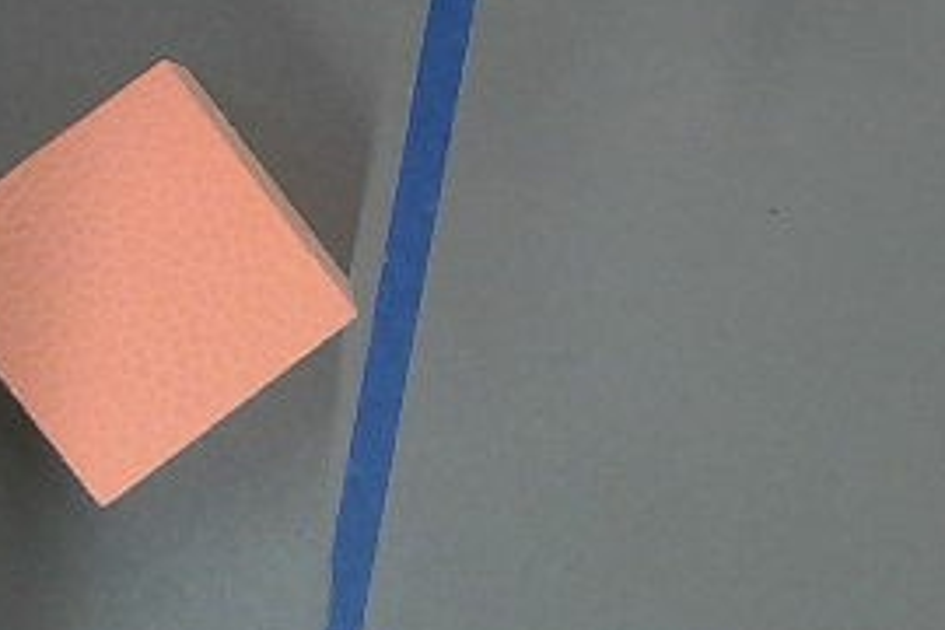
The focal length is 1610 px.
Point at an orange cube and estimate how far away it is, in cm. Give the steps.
Location: (134, 278)
Edge pixels: (4, 381), (268, 179)
Apparent span = sqrt((268 - 4)**2 + (381 - 179)**2) = 332 px
Physical span ~ 6.2 cm
Depth = focal length * physical span / apparent span = 1610 * 6.2 / 332 = 30.1 cm
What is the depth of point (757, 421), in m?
0.375
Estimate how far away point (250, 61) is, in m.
0.359
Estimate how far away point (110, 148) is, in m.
0.298
